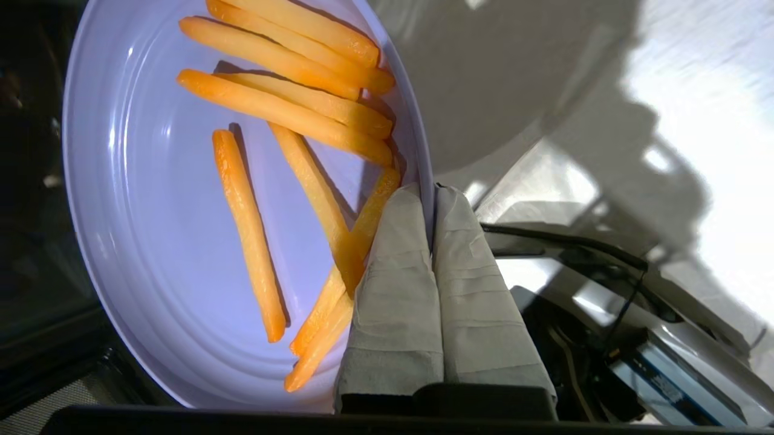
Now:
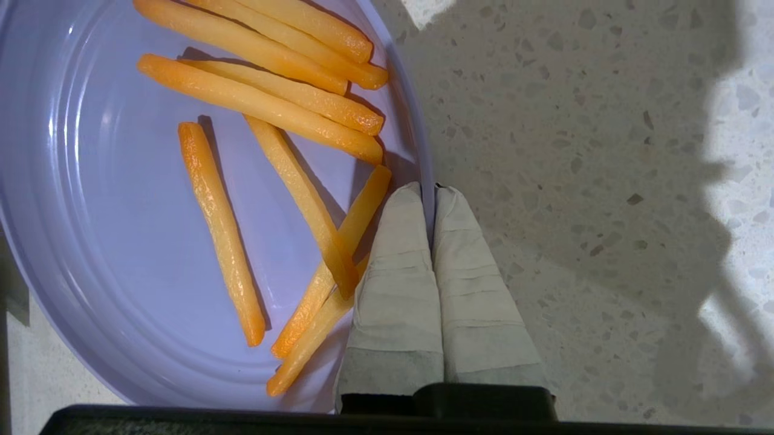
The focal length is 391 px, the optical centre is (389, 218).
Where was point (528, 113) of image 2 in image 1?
out of view
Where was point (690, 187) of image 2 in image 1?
out of view
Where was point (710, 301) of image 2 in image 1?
out of view
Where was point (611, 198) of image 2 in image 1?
out of view
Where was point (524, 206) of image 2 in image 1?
out of view
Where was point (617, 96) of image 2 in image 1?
out of view
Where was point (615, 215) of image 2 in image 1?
out of view
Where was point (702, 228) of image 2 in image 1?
out of view
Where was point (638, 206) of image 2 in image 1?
out of view
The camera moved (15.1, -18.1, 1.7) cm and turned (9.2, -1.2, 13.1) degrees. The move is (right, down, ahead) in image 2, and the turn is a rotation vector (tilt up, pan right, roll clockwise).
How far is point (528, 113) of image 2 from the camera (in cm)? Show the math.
Same point in image 1: out of view, so can't triangulate
Estimated depth ≈ 12.1 cm
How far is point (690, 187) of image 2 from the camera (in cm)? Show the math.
Same point in image 1: out of view, so can't triangulate
Estimated depth ≈ 10.9 cm
